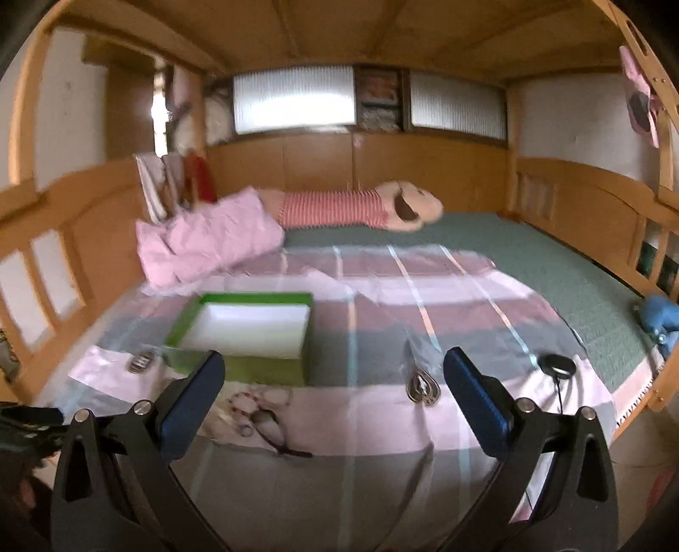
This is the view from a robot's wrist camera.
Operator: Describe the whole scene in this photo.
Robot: A gripper with two dark jaws is held over a bunk bed with wooden rails and a striped sheet. A green box with a white inside and several small items are spread out on the sheet. Behind them are a pink cloth and a long plush toy with a dog-like face.
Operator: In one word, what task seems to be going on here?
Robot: Tidying
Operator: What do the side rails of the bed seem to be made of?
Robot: Light brown wood
Operator: what's the real distance the striped plush toy seen at (352, 207) to the pink blanket seen at (204, 242)
(Unit: cm)
Robot: 71.8
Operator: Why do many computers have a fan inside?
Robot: The fan moves air through the computer to keep its parts from overheating.
Operator: Which is further into the scene, the pink blanket seen at (204, 242) or the point at (347, 95)?
Robot: point at (347, 95)
